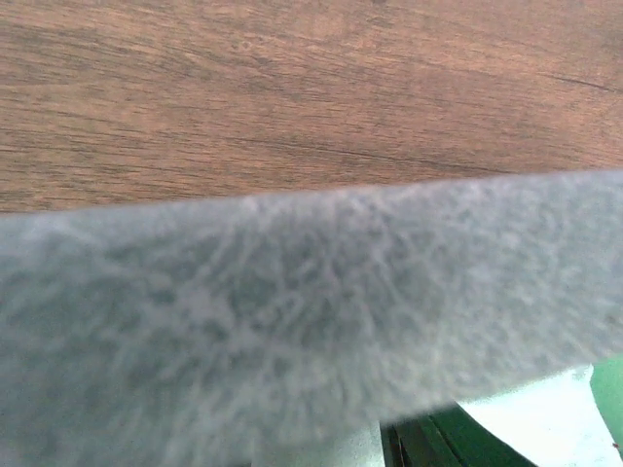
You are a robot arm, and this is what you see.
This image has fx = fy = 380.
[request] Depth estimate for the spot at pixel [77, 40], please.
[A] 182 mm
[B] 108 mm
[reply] [B]
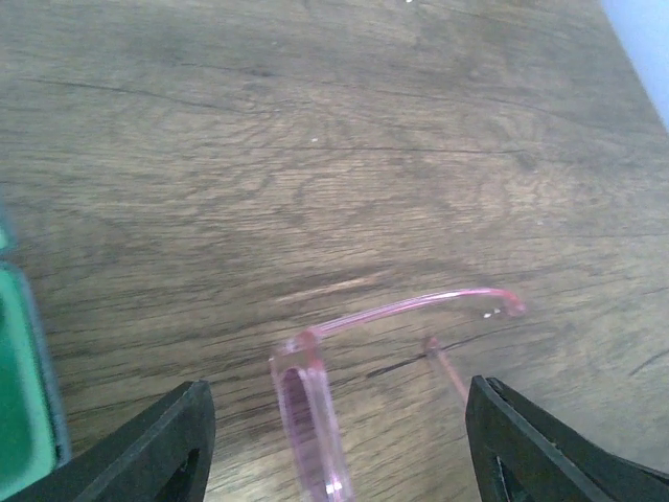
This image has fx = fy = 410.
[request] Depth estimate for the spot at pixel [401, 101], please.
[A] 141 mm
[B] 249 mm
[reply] [B]
